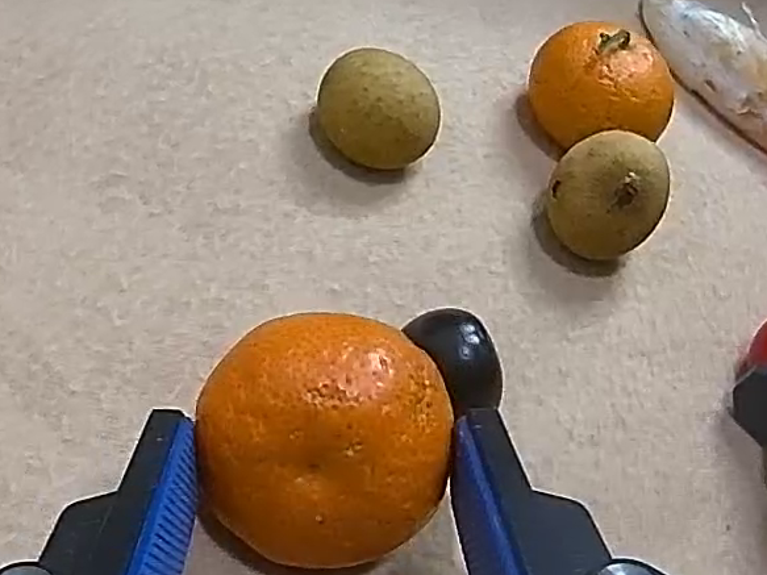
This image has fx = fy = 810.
1. If this photo were flipped horizontally, which side of the large orange at [322, 420] would the dark round fruit at [454, 337] appear on, right or left?
Left.
2. If the arm swaps the places of the dark round fruit at [454, 337] and the large orange at [322, 420], which way does the dark round fruit at [454, 337] travel in the image, left or right?
Left.
